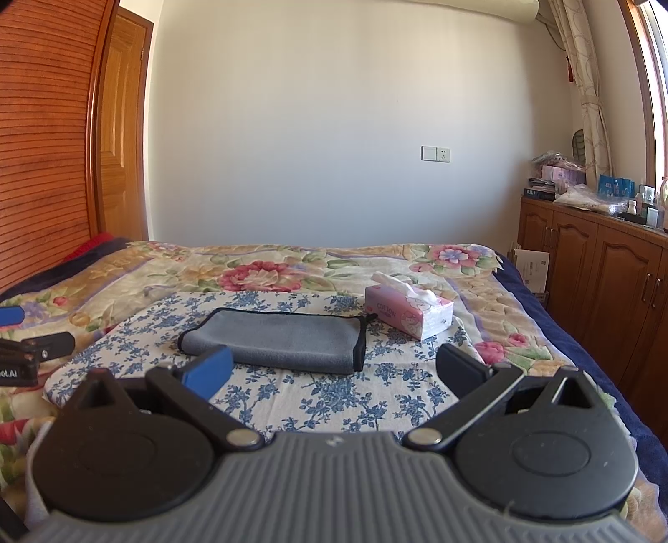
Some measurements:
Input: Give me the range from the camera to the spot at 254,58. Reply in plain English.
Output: Relative to the camera, the spot at 254,58 sits at a depth of 152.3 cm.
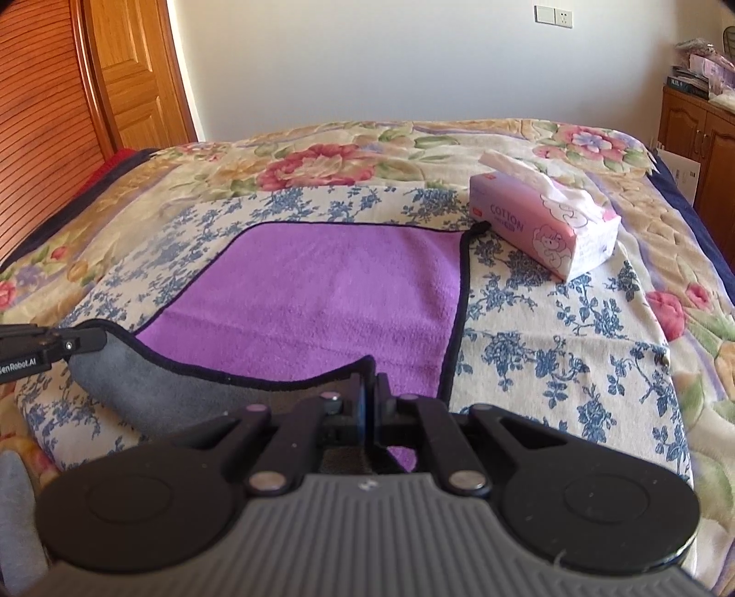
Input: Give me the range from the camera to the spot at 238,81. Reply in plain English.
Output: Relative to the camera, the spot at 238,81 sits at a depth of 144.5 cm.
